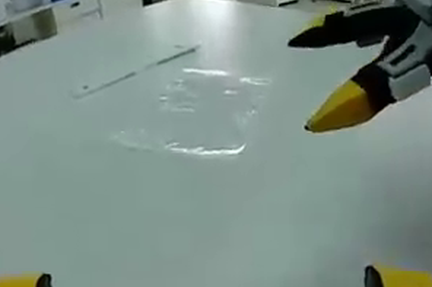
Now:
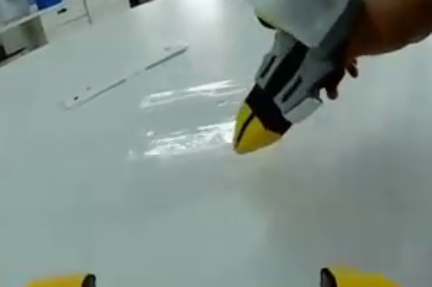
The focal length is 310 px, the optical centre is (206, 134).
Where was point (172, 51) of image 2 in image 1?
[184, 49]
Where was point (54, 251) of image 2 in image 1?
[53, 236]
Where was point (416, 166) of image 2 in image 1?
[419, 177]
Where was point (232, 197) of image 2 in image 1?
[236, 195]
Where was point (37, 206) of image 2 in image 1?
[38, 191]
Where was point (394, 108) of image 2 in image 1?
[401, 120]
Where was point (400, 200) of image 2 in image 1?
[402, 209]
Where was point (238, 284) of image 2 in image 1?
[238, 281]
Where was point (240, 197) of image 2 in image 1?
[244, 195]
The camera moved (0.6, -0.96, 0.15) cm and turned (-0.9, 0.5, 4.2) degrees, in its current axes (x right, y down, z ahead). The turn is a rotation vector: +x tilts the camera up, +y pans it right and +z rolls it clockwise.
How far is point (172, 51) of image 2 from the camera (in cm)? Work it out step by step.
In image 1: (184, 49)
Lens distortion: small
With the camera's turn undone = (184, 49) rotated by (0.9, -0.5, -4.2) degrees = (175, 46)
Disparity in y = 46 - 51 = -5 px, too small to triangulate
Depth: about 67.6 cm
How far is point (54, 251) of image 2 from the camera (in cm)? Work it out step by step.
In image 1: (53, 236)
Lens distortion: too large to triangulate
Depth: about 27.7 cm
